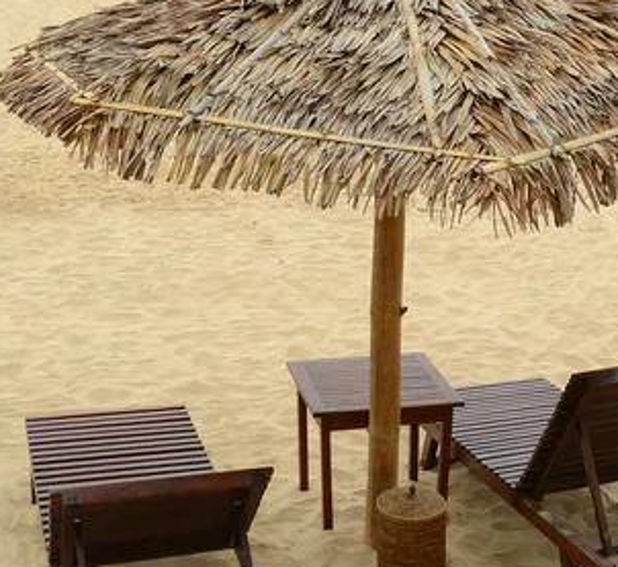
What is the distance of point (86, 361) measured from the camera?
20.2 ft

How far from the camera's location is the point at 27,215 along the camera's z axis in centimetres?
866

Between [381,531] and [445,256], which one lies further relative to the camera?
[445,256]

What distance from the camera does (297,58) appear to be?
3.43m

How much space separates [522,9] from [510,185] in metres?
0.88

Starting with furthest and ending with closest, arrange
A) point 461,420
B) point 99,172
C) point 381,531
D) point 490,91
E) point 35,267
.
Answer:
point 99,172 > point 35,267 > point 461,420 > point 381,531 > point 490,91

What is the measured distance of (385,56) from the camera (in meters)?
3.32

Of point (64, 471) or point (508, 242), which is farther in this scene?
point (508, 242)

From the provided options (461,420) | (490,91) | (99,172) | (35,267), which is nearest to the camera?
(490,91)

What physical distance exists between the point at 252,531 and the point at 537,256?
151 inches

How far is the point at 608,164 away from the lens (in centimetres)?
328

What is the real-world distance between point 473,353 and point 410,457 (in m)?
1.66

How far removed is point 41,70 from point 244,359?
2.52 metres

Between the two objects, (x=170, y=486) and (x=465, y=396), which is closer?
(x=170, y=486)

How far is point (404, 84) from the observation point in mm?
3248

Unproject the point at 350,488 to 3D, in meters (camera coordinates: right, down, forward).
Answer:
(0.18, 0.85, 4.91)

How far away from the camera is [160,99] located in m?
3.52

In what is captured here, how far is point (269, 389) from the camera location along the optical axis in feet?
19.2

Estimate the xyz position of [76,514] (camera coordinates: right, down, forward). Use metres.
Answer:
(-0.69, 0.69, 3.56)

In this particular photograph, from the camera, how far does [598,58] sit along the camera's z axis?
11.5 feet

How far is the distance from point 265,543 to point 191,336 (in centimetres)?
216

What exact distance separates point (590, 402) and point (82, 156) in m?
1.80

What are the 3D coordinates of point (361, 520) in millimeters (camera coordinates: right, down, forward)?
(207, 930, 4634)
